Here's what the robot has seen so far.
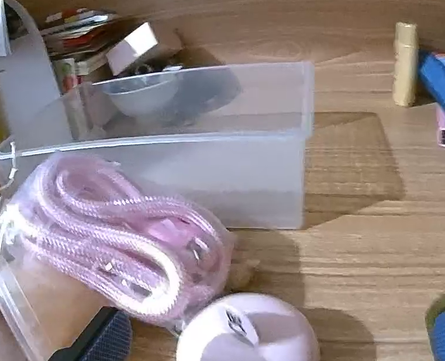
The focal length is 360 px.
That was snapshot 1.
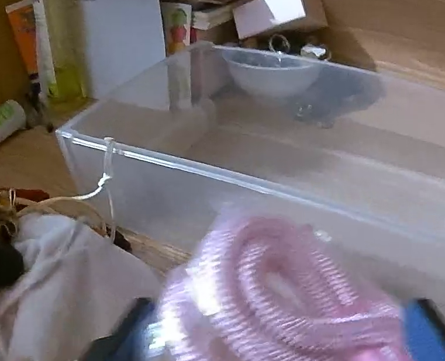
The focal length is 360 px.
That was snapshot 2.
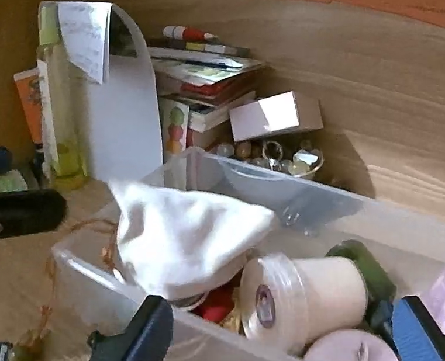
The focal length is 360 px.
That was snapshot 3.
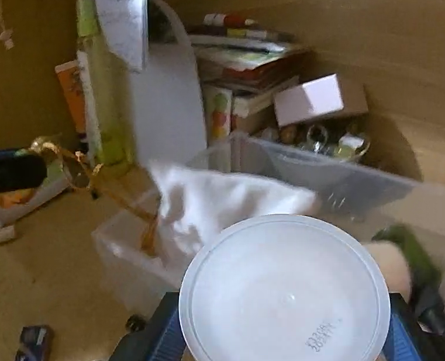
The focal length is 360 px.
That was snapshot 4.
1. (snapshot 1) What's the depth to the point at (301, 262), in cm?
21.2 cm.
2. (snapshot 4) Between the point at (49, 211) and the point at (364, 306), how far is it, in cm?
38.0 cm.
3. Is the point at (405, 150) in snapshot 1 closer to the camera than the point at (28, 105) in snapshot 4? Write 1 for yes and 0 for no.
1
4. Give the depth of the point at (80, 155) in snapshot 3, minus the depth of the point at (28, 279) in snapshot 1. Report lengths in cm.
27.2 cm.
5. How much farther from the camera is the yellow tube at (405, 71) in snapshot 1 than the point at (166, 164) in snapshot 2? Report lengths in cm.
18.8 cm.
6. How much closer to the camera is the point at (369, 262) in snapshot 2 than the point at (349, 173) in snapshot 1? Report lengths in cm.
13.6 cm.
